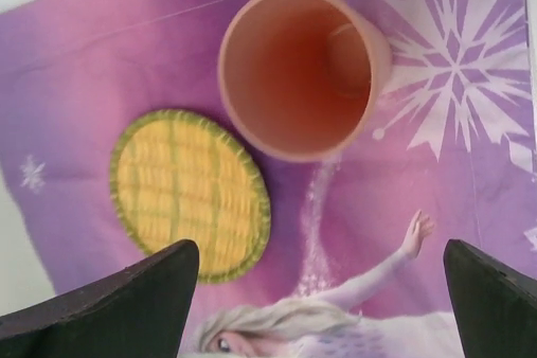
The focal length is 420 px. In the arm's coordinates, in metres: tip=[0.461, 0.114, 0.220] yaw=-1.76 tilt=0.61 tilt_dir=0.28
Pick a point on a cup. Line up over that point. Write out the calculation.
Cup: at (305, 65)
Where the gripper would land: (399, 135)
Offset right in the picture: about -0.065 m
Offset up in the picture: about 0.054 m
Picture right, in the arm's axes = (cos(yaw), sin(yaw)) = (cos(-1.76), sin(-1.76)) = (-0.188, -0.982)
Picture up, in the arm's axes = (-sin(yaw), cos(yaw)) = (0.982, -0.188)
Move = offset right * picture right + offset up * picture up = -0.065 * (-0.188, -0.982) + 0.054 * (0.982, -0.188) = (0.065, 0.054) m
Goal = tip + move = (0.461, 0.114) + (0.065, 0.054) = (0.526, 0.168) m
Length of the move = sqrt(0.065^2 + 0.054^2) = 0.085 m
Lined up before moving (within 0.02 m)? 0.085 >= 0.02, so no
